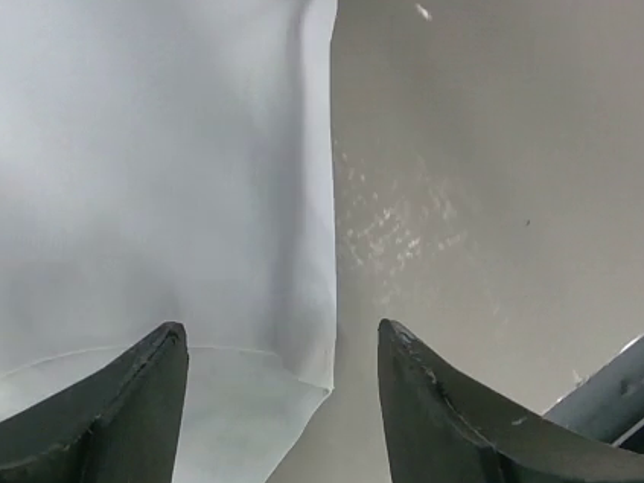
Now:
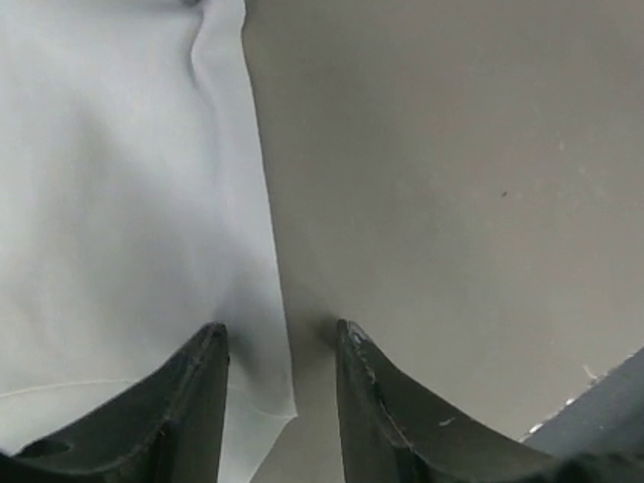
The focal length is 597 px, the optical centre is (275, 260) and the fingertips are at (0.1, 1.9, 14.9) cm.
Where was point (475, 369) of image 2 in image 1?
[489, 368]
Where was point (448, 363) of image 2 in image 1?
[467, 361]
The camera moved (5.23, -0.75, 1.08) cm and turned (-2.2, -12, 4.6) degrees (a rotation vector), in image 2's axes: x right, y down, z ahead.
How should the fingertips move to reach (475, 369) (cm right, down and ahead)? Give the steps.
Same point in image 1: (489, 368)
Lens distortion: small
Corrected for the turn = (489, 368) rotated by (2.2, 12, -4.6) degrees = (650, 330)
Shift in x = 650 - 475 = 175 px
Pixels from centre = 650 - 275 = 375 px
Depth = (focal length * move right - pixels from centre * move ahead) / shift = (597 * 5.23 - 375 * 1.08) / 175 = (3122.31 - 405) / 175 = 2717.31 / 175 = 15.5 cm
Right of the camera = (x - centre x) * depth / focal length = (475 - 275) * 15.5 / 597 = 5.2 cm
Down from the camera = (y - centre y) * depth / focal length = (369 - 260) * 15.5 / 597 = 2.8 cm
From the fingertips = (right, down, depth) - fingertips = (5.2, 2.8, 15.5) - (0.1, 1.9, 14.9) = (5.1, 0.9, 0.6) cm
Is that point where the fingertips would close? no
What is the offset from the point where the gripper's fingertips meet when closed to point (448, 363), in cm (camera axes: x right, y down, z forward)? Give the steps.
Same point in image 1: (467, 361)
Lens distortion: small
Corrected for the turn = (467, 361) rotated by (2.2, 12, -4.6) degrees = (623, 324)
Shift in x = 623 - 448 = 175 px
Pixels from centre = 623 - 275 = 348 px
Depth = (focal length * move right - pixels from centre * move ahead) / shift = (597 * 5.23 - 348 * 1.08) / 175 = (3122.31 - 375.84) / 175 = 2746.47 / 175 = 15.7 cm
Right of the camera = (x - centre x) * depth / focal length = (448 - 275) * 15.7 / 597 = 4.5 cm
Down from the camera = (y - centre y) * depth / focal length = (363 - 260) * 15.7 / 597 = 2.7 cm
From the fingertips = (right, down, depth) - fingertips = (4.5, 2.7, 15.7) - (0.1, 1.9, 14.9) = (4.4, 0.8, 0.8) cm
Is that point where the fingertips would close? maybe
